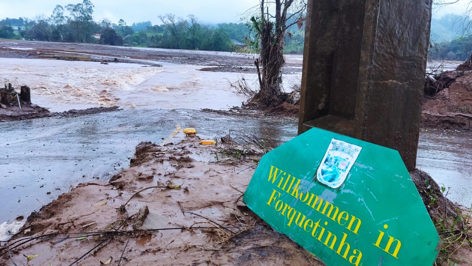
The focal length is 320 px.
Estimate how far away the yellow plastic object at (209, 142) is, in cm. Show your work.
Edge pixels: (199, 142), (216, 142)
Real size ~ 29.9 cm
Size in pixels = 216 - 199 = 17 px
Distance = focal length * real size / size in pixels = 320 * 29.9 / 17 = 562.8 cm
